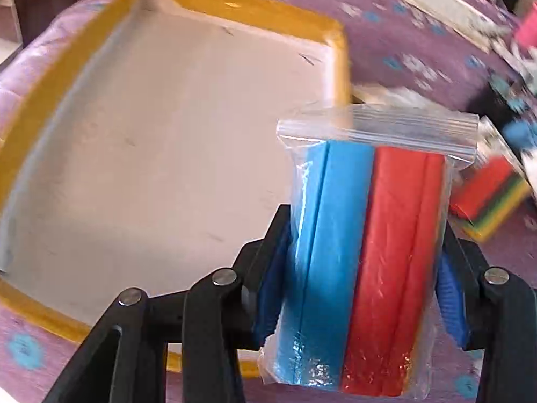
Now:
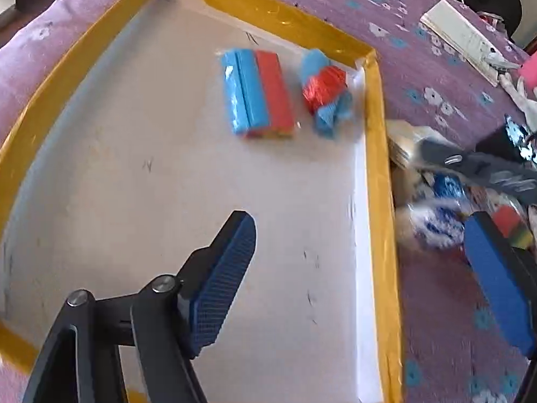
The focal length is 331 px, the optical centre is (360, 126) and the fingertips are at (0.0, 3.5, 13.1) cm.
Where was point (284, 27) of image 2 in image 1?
[255, 17]
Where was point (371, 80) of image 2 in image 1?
[339, 50]
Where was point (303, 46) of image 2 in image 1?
[275, 31]
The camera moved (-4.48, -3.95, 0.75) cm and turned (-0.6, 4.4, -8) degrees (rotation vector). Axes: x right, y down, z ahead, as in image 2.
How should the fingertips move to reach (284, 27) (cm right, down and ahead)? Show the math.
Same point in image 1: (255, 17)
Lens distortion: too large to triangulate
Depth by eye ≈ 30.5 cm
Right of the camera ≈ -7.4 cm
Down from the camera ≈ -9.6 cm
From the fingertips = (right, down, depth) − fingertips = (-7.4, -9.6, 30.5) − (0.0, 3.5, 13.1) = (-7.4, -13.1, 17.4) cm
Between the fingers? no
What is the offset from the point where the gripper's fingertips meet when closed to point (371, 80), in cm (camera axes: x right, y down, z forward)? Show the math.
Same point in image 1: (339, 50)
Lens distortion: small
Without the rotation = (339, 50) rotated by (0.6, -4.4, 8) degrees = (324, 42)
Disparity in x = 324 − 371 = -47 px
Pixels from centre = 324 − 360 = -36 px
Depth = (focal length × move right − pixels from centre × move ahead) ÷ disparity = (331 × (-4.48) − (-36) × 0.75) ÷ (-47) = (-1482.88 − (-27)) ÷ (-47) = -1455.88 ÷ (-47) = 31.0 cm
Right of the camera = (x − centre x) × depth ÷ focal length = (371 − 360) × 31.0 ÷ 331 = 1.0 cm
Down from the camera = (y − centre y) × depth ÷ focal length = (80 − 126) × 31.0 ÷ 331 = -4.3 cm
From the fingertips = (right, down, depth) − fingertips = (1.0, -4.3, 31.0) − (0.0, 3.5, 13.1) = (1.0, -7.8, 17.9) cm
Between the fingers? no
